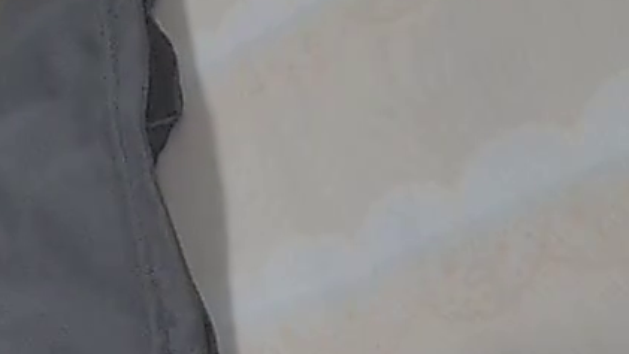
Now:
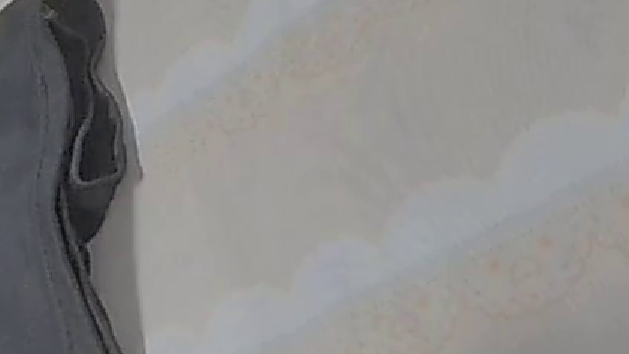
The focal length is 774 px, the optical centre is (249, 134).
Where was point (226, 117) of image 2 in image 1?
[289, 61]
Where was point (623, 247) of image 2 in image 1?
out of view
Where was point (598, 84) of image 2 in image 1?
out of view
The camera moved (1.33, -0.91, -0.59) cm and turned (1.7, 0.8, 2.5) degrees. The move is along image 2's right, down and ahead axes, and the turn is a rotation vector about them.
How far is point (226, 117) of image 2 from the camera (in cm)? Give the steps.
Match in image 1: (289, 61)
Lens distortion: small
Without the rotation = (289, 61) rotated by (-1.7, -0.8, -2.5) degrees = (275, 83)
Disparity in x = 275 − 226 = 49 px
Pixels from centre = 275 − 249 = 26 px
Depth = (focal length × move right − pixels from centre × move ahead) / disparity = (774 × 1.33 − 26 × (-0.59)) / 49 = (1029.42 − (-15.34)) / 49 = 1044.76 / 49 = 21.3 cm
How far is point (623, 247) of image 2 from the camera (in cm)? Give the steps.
Match in image 1: out of view, so can't triangulate
Estimated depth ≈ 13.0 cm
